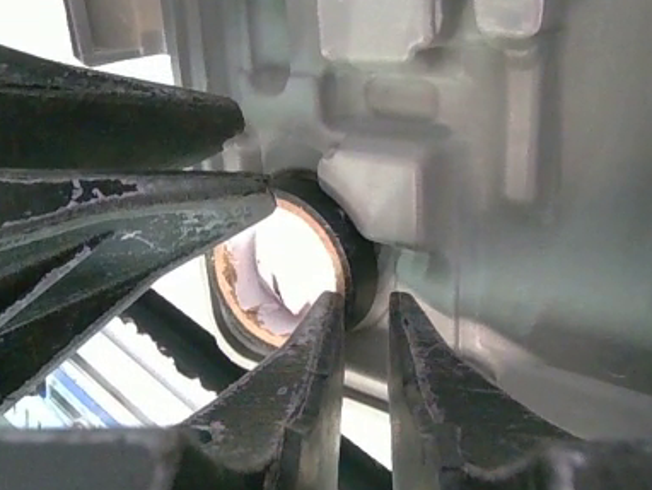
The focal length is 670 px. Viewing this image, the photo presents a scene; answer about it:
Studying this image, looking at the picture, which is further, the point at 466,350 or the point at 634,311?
the point at 466,350

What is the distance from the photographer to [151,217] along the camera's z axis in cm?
12.6

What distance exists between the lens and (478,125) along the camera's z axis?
0.439 ft

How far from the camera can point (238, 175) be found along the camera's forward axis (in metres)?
0.138

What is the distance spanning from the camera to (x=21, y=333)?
13.9 cm

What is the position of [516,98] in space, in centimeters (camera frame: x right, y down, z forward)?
(3.6, -2.8, 12.4)

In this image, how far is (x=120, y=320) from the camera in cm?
26.3

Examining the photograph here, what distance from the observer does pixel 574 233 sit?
0.424ft

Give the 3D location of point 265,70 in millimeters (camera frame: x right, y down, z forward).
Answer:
(-15, -42, 162)

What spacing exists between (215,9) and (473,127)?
0.069 metres

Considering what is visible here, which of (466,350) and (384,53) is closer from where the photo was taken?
(384,53)

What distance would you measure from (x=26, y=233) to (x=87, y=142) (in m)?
0.027

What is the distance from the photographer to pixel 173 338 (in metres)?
0.249

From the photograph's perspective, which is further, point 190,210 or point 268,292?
point 268,292

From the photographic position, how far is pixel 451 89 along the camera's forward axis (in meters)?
0.134

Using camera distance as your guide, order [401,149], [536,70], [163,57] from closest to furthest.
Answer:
[536,70], [401,149], [163,57]

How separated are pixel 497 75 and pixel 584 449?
0.341ft

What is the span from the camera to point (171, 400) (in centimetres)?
25.9

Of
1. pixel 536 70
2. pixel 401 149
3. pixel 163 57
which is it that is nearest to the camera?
pixel 536 70

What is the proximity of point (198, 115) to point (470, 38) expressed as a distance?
0.056 meters

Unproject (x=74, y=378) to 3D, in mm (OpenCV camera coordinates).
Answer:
(-111, 59, 305)

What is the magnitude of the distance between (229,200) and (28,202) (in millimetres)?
39

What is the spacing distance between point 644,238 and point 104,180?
9.7 centimetres
